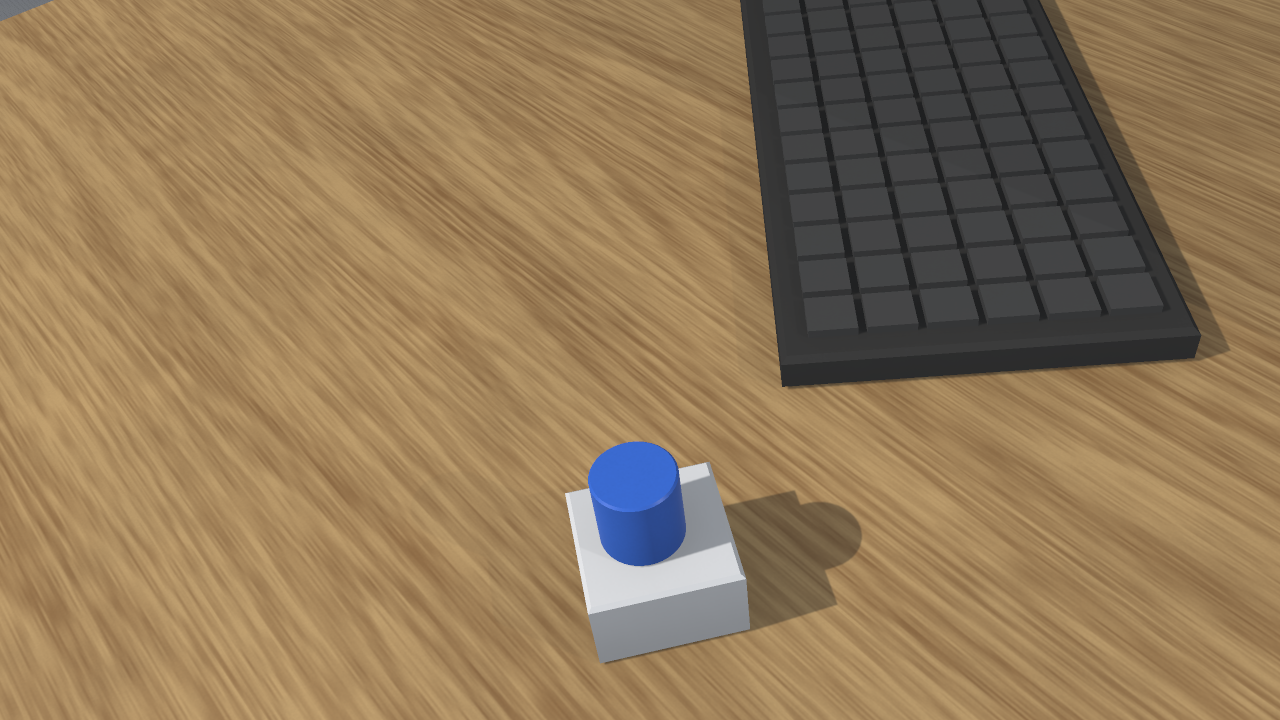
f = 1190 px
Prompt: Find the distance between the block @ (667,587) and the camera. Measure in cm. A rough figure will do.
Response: 31

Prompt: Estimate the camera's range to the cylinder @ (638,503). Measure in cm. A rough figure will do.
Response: 30

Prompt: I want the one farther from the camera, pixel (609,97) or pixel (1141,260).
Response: pixel (609,97)

